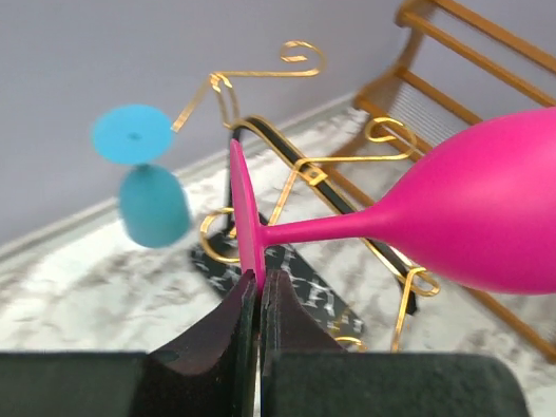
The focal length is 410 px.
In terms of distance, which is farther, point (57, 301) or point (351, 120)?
point (351, 120)

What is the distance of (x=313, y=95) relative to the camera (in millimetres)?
865

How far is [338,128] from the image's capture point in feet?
2.854

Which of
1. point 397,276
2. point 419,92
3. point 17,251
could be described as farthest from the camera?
point 419,92

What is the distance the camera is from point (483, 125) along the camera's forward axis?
0.166 metres

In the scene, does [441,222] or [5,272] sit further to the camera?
[5,272]

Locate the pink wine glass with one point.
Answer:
[513, 218]

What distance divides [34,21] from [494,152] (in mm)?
482

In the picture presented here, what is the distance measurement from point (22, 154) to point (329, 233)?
1.720 ft

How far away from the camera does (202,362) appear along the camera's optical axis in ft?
0.221

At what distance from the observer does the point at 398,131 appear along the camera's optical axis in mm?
645

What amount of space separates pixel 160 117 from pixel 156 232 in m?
0.146

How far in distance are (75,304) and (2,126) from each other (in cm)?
25.1

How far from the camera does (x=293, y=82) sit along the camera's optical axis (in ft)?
2.612

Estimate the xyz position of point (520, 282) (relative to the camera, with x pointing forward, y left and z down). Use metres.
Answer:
(0.152, -0.091, 0.028)

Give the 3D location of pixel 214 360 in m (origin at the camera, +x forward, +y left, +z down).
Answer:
(0.068, 0.011, 0.025)

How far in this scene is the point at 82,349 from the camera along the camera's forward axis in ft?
1.789

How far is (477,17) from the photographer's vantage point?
0.610 metres
